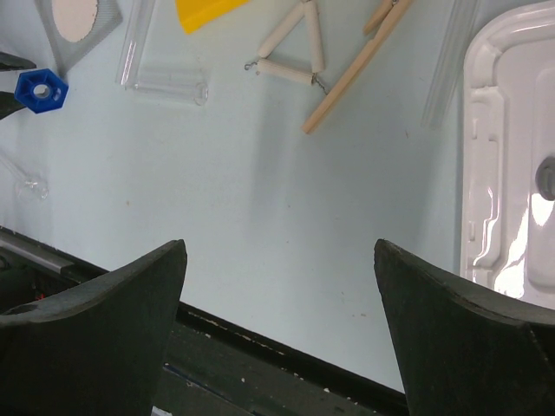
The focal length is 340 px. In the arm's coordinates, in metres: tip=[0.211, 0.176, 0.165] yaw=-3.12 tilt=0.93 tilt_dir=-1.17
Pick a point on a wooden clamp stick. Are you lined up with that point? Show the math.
Wooden clamp stick: pixel (394, 17)
Going straight down, the gripper lands at: (360, 222)
Offset right in the image ≈ 0.029 m
Offset up in the image ≈ 0.153 m
Image right, in the arm's axes = (cos(yaw), sin(yaw)) = (cos(-3.12), sin(-3.12)) = (-1.000, -0.022)
Image up, in the arm's axes = (-sin(yaw), cos(yaw)) = (0.022, -1.000)
Move = offset right · image right + offset up · image up = 0.029 · (-1.000, -0.022) + 0.153 · (0.022, -1.000) = (-0.026, -0.154) m
New position = tip + move = (0.211, 0.176) + (-0.026, -0.154) = (0.185, 0.022) m
Distance to move = √((-0.026)² + (-0.154)²) = 0.156 m
Lined up (within 0.02 m)? 0.156 ≥ 0.02, so no
